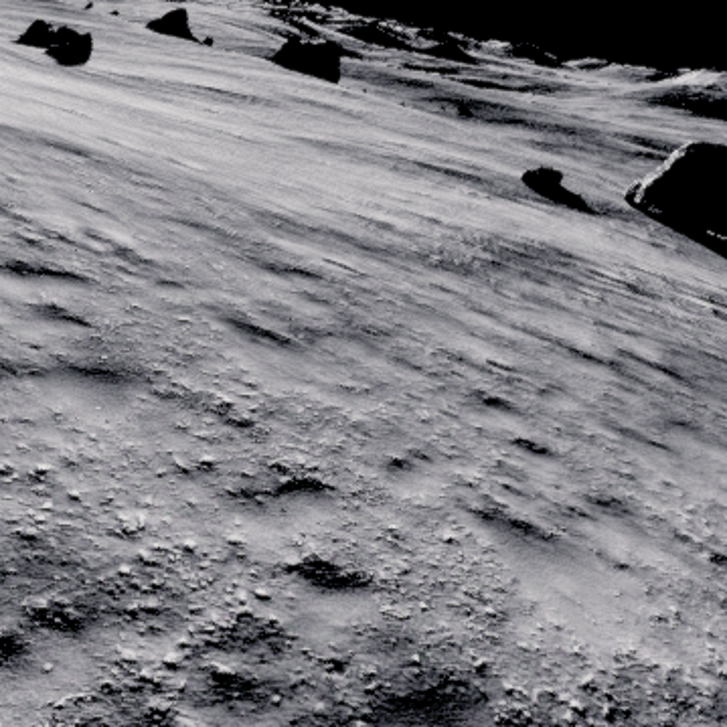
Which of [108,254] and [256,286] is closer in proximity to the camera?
[108,254]

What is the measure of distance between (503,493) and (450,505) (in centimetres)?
89

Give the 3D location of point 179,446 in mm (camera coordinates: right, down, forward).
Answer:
(-1652, 724, 5940)

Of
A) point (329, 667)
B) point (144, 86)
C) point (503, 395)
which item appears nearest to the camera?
point (329, 667)

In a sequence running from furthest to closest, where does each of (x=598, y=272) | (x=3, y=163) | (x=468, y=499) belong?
(x=598, y=272)
(x=3, y=163)
(x=468, y=499)

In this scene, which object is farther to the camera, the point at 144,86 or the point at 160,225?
the point at 144,86

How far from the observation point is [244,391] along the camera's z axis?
23.4ft

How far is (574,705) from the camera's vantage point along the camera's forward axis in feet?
16.6

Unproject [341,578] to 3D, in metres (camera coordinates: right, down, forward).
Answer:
(-0.17, 1.68, 5.29)

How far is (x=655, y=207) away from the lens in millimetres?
40661

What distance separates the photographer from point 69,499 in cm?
491

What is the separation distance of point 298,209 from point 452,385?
8.59 m

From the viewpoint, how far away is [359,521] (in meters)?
5.99

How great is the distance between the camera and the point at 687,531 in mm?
8006

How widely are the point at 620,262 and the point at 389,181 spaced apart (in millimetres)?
9809

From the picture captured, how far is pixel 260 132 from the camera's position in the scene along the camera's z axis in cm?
3171

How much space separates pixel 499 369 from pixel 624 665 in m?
5.44

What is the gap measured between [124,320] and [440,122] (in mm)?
65177

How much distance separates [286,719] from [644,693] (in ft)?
10.1

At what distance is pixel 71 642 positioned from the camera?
157 inches

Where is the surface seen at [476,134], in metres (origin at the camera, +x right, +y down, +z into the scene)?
(12.58, -25.49, 69.78)

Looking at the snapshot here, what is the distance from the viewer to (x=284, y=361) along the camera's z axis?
813cm

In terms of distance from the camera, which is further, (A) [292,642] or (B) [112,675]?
(A) [292,642]
